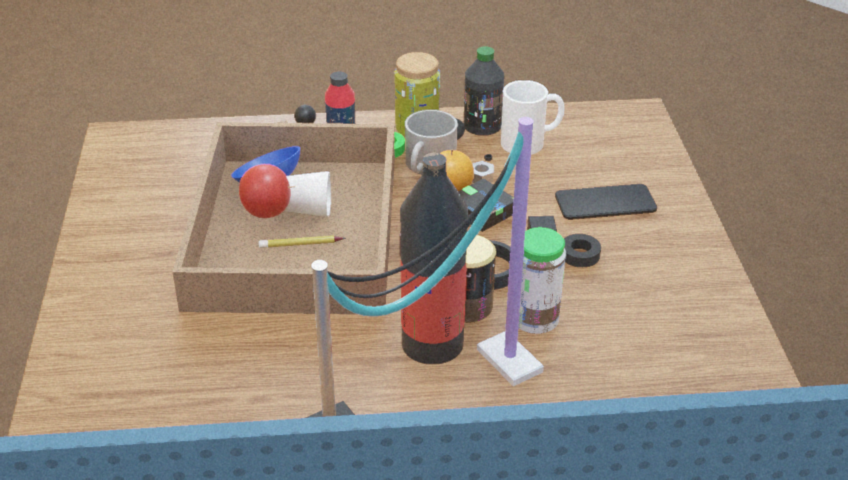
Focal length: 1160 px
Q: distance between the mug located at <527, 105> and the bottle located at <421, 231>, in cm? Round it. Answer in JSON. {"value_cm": 57}
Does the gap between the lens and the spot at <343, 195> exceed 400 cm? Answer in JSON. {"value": false}
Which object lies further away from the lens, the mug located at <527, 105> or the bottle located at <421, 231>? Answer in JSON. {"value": "mug"}
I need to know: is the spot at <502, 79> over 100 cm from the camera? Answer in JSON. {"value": true}
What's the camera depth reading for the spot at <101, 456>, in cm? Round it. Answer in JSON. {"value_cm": 110}
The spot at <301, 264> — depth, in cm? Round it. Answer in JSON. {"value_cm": 178}
